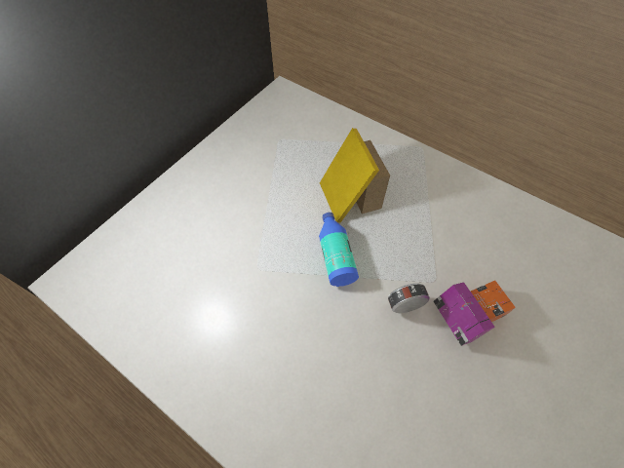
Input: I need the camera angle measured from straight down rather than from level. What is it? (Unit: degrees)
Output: 32
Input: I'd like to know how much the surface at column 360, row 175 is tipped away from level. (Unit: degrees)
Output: 65
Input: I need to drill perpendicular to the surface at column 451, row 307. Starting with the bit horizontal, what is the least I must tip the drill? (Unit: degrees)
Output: 26
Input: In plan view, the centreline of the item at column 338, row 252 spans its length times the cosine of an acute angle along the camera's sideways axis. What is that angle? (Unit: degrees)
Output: 79
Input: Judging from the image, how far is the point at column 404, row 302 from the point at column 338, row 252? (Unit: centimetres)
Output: 18.1
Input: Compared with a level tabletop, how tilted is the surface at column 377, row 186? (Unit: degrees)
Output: 90
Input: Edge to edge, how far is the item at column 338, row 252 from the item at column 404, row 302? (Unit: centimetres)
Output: 7.9
